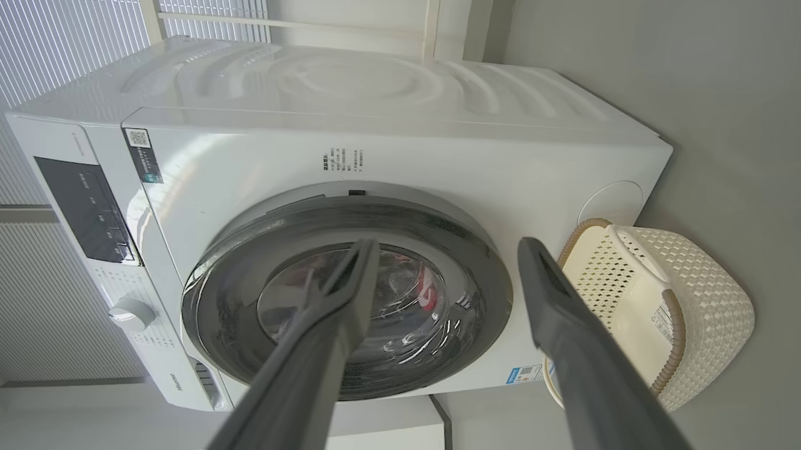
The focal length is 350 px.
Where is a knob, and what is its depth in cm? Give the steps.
Position in the image: (131, 314)
Edge pixels: (118, 300), (146, 327)
Span in the image = √((146 − 118)² + (327 − 300)²) = 39 px
Physical span ≈ 5.7 cm
Depth = focal length × physical span ÷ span in the image = 350 × 5.7 ÷ 39 = 51.2 cm
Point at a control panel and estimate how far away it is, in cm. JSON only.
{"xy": [85, 212], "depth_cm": 42.3}
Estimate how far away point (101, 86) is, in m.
0.454
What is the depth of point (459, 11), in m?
1.335
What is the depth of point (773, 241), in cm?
40.8
